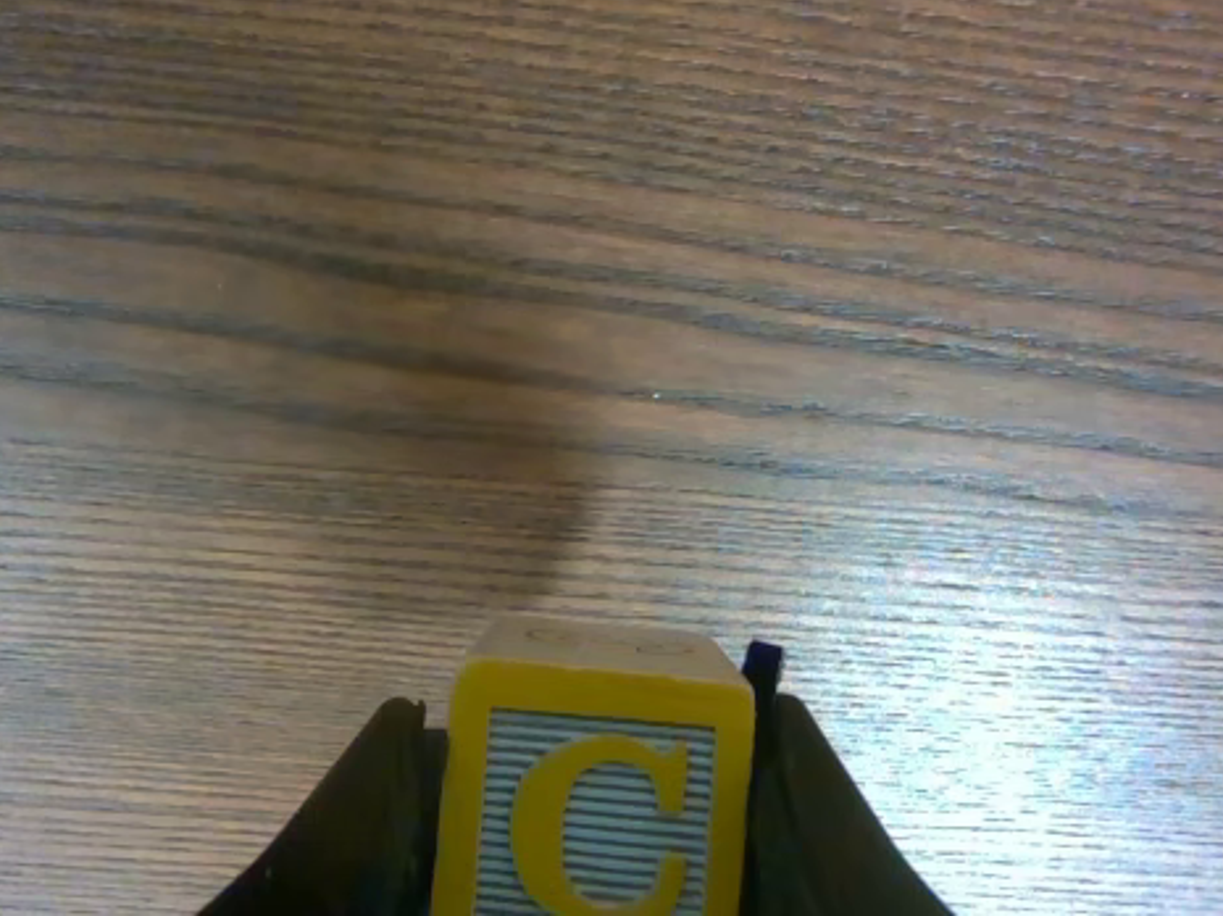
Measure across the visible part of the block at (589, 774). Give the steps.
Actual size ~ 2.7 cm
Opposite edges: (447, 762), (745, 788)
Apparent size = sqrt((745 - 447)**2 + (788 - 762)**2) = 299 px
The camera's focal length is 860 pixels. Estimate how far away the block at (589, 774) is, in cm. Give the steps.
Distance = focal length * actual size / apparent size = 860 * 2.7 / 299 = 7.8 cm
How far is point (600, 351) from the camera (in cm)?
12.0
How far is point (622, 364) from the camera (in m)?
0.121
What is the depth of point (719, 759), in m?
0.077
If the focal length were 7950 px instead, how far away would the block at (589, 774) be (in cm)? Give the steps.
Distance = focal length * actual size / apparent size = 7950 * 2.7 / 299 = 71.8 cm
